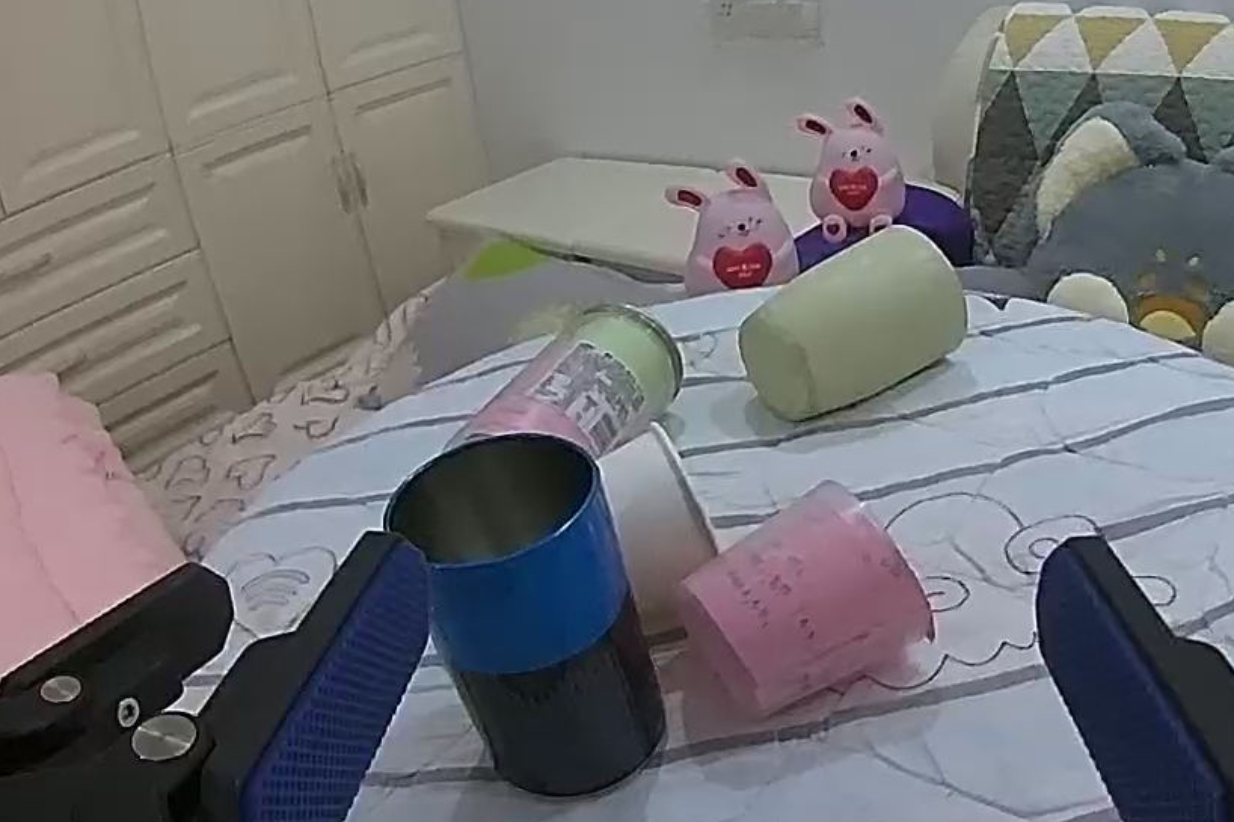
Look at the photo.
From the lens, the white paper cup near <666, 540> is about 0.322 metres away.
The real-world width of the pink cup near <816, 595> is close to 0.071 metres.
The distance from the white paper cup near <666, 540> to the pink cup near <816, 595> is 0.063 metres.
Out of the pink cup near <816, 595> and the black-and-blue can near <539, 637>, the one further from the camera is the pink cup.
